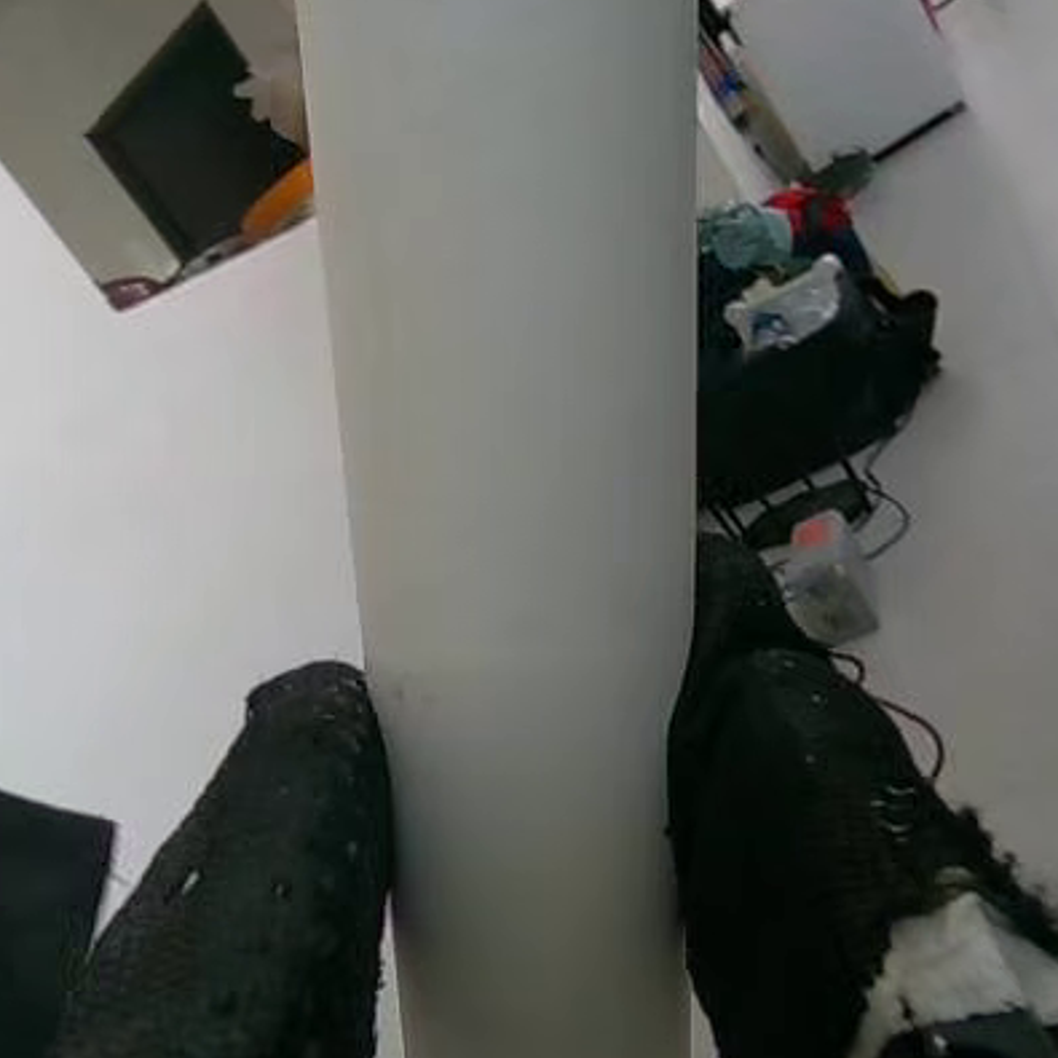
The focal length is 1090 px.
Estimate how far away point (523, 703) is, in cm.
8.1
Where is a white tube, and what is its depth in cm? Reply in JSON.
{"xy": [504, 116], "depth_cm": 7.0}
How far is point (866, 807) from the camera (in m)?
0.066
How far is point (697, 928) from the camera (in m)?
0.084
